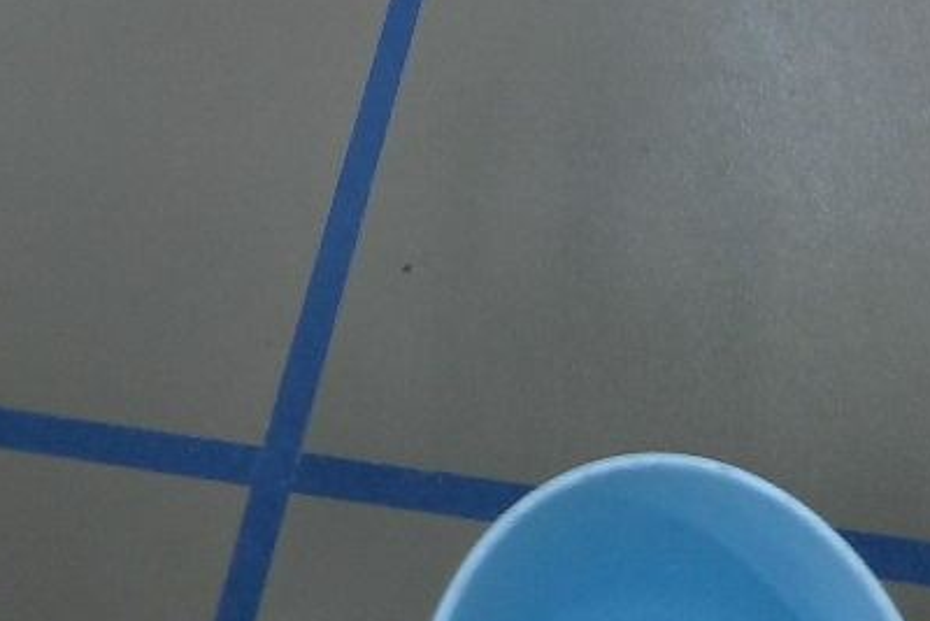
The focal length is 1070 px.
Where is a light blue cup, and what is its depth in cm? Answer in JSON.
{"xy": [656, 594], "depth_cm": 17.0}
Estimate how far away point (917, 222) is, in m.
0.285
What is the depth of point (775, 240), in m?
0.285
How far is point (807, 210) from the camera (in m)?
0.288
